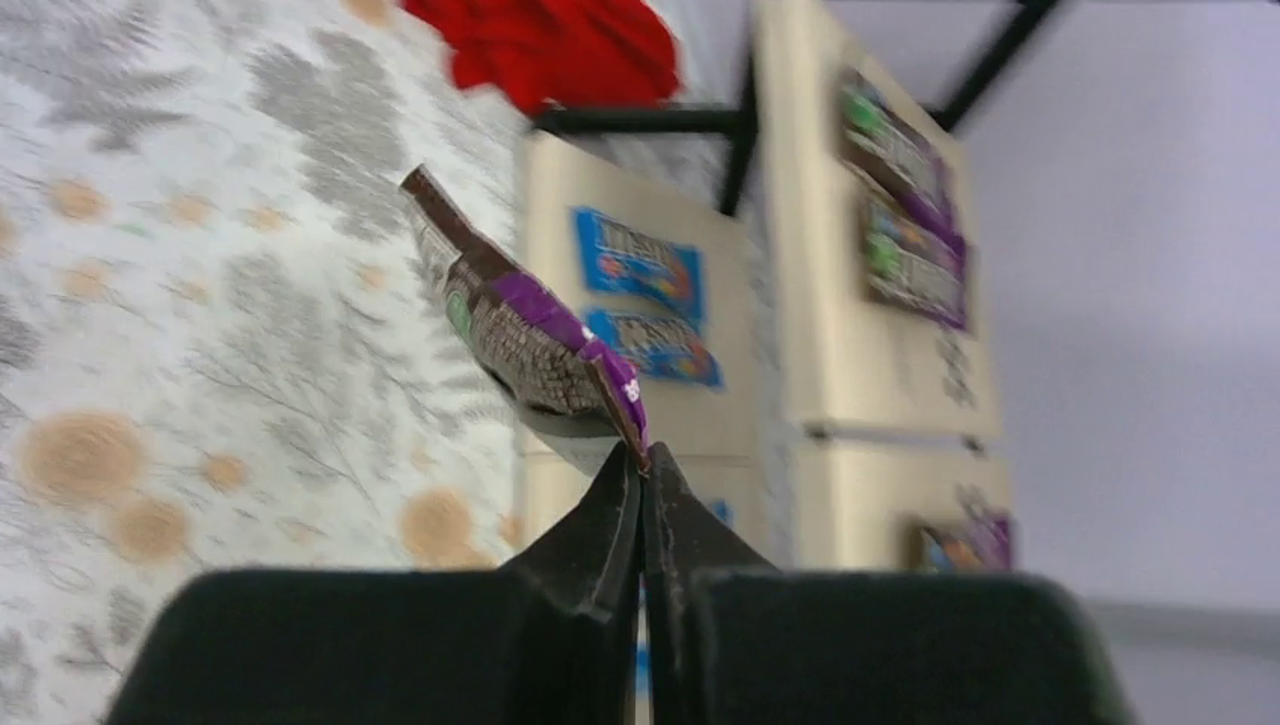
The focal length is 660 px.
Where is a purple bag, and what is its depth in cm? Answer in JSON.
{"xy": [566, 381], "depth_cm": 12.9}
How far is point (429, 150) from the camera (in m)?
0.427
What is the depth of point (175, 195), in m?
0.320
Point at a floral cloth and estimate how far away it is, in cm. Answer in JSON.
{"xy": [255, 416], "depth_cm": 33.1}
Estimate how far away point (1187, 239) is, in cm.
52.6
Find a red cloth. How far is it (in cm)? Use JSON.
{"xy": [566, 52], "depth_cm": 47.8}
